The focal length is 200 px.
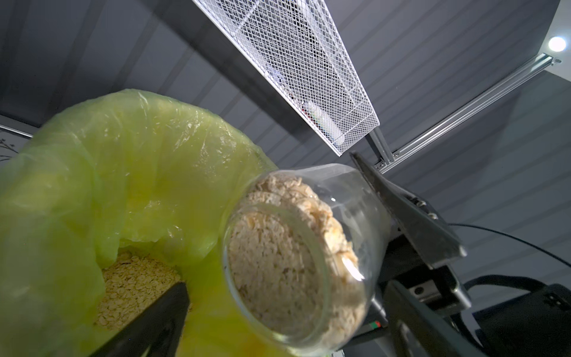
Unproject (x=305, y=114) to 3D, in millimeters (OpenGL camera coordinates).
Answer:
(35, 101, -341)

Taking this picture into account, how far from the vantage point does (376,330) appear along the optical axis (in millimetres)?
125

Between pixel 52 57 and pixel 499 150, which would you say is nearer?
pixel 52 57

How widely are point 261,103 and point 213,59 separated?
12.9 centimetres

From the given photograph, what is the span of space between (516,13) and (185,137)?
0.755 metres

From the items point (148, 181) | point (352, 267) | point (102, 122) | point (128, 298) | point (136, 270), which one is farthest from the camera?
point (136, 270)

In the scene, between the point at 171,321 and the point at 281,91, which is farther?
the point at 281,91

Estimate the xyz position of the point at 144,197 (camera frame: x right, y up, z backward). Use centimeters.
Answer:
(-16.9, -2.2, -24.0)

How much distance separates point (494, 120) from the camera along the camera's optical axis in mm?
632

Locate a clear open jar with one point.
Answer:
(355, 216)

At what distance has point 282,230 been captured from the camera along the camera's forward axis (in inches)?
3.10

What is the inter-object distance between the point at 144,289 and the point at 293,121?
42.8cm

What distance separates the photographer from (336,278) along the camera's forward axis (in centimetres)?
7.1

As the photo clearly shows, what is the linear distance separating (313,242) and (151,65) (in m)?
0.412

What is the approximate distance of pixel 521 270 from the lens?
50.8 cm

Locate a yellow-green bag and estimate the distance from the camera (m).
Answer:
[108, 160], 0.161 m

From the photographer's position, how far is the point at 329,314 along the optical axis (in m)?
0.071

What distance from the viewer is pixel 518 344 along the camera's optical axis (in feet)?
0.382

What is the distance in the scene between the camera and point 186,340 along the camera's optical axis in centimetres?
22.3
